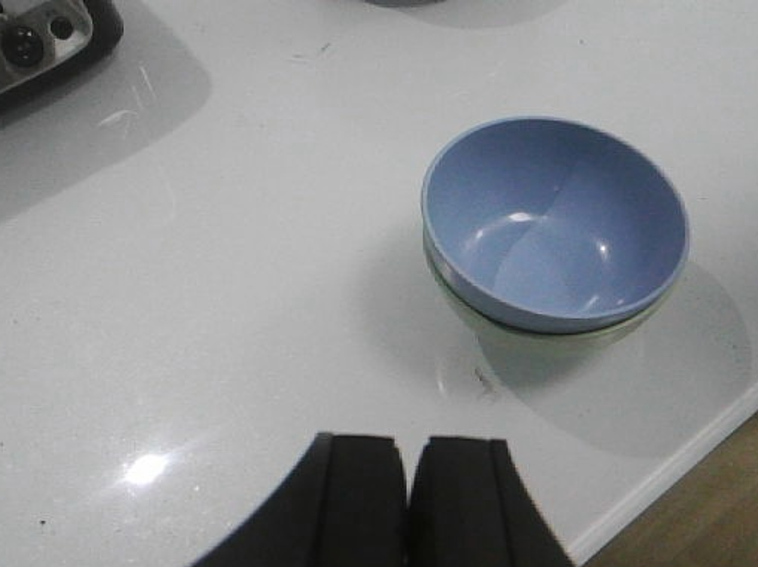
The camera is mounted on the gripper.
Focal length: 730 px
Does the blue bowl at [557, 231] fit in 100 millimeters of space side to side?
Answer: Nope
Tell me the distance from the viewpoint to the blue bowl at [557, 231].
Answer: Approximately 41.6 centimeters
